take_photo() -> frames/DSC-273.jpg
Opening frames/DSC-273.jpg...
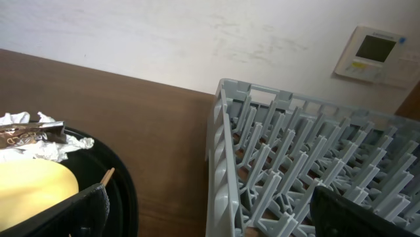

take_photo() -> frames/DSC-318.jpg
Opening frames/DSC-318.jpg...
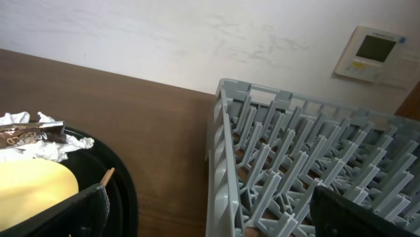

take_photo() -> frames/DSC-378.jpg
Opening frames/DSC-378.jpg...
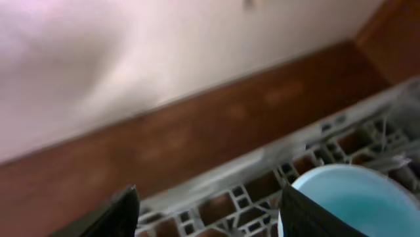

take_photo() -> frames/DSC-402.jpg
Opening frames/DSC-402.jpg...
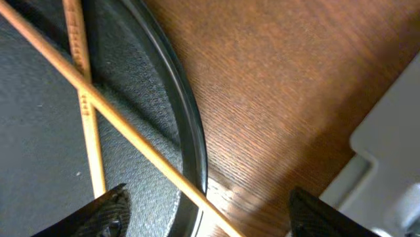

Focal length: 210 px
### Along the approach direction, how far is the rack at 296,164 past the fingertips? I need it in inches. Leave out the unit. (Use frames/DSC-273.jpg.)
6.4

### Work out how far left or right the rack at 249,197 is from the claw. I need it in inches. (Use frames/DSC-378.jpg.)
1.9 to the right

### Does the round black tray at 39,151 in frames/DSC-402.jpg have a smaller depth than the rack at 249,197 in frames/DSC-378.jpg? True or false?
true

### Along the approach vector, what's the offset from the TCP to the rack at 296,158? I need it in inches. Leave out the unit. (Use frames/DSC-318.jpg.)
6.6

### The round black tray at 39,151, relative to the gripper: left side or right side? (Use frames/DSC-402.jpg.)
left

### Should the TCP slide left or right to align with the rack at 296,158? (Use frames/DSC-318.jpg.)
right

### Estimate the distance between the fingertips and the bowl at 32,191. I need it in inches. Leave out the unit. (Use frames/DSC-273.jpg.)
9.6

